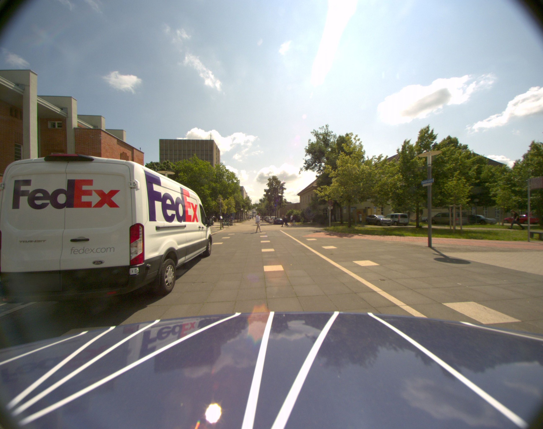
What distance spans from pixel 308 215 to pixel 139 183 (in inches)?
1287

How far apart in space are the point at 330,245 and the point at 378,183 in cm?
936

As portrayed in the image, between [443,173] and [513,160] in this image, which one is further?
[513,160]

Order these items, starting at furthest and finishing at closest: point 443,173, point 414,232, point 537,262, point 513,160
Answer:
point 513,160
point 443,173
point 414,232
point 537,262

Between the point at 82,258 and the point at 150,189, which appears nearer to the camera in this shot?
the point at 82,258

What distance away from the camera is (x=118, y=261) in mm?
2818

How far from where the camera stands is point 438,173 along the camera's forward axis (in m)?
16.9

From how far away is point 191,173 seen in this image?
50.1m

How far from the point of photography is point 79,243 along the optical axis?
2.73 meters

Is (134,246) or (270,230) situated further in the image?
(270,230)

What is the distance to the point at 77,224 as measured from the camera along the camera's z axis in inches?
108

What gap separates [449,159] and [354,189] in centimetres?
928

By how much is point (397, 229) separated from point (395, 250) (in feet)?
35.7

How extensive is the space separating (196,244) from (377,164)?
54.5 ft

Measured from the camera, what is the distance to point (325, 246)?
961 centimetres

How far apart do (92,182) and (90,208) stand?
0.39 meters

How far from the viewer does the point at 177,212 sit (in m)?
4.58

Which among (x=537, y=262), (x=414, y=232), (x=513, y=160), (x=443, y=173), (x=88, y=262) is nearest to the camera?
(x=88, y=262)

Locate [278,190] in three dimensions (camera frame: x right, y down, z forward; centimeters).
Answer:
(106, -499, 3662)

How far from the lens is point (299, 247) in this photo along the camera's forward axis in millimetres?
9546

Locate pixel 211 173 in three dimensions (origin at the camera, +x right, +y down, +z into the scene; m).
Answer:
(-16.82, -11.91, 52.62)

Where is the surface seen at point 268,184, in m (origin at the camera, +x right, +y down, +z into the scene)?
(-0.79, -6.38, 37.86)

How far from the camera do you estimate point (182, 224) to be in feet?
15.9
